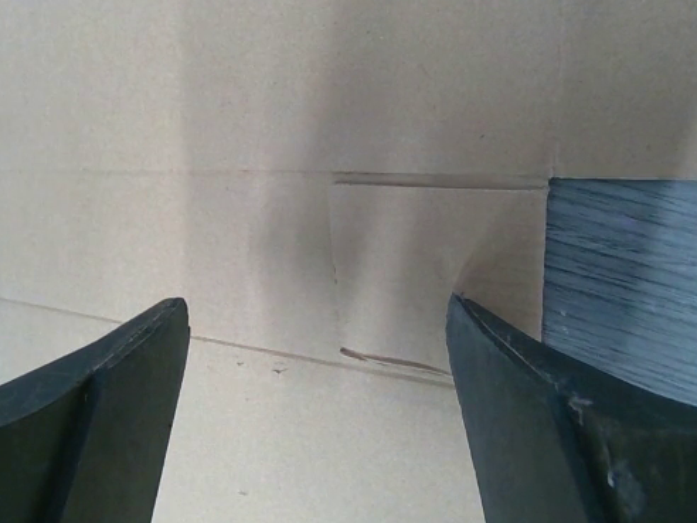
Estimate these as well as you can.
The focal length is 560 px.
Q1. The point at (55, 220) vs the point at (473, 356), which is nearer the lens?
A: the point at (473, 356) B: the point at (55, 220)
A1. A: the point at (473, 356)

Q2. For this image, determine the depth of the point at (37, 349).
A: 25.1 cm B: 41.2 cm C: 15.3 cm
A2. A: 25.1 cm

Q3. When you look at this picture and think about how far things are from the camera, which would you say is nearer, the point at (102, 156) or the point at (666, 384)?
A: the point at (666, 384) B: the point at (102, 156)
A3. A: the point at (666, 384)

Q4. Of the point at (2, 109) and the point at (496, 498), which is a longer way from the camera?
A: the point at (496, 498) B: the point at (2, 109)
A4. B: the point at (2, 109)

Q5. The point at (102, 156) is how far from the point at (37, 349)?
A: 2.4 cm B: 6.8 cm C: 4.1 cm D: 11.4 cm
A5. D: 11.4 cm

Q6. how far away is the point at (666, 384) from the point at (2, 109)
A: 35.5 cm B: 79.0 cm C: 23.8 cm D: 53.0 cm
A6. C: 23.8 cm

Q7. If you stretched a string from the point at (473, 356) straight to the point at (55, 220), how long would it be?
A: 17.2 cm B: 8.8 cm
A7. A: 17.2 cm

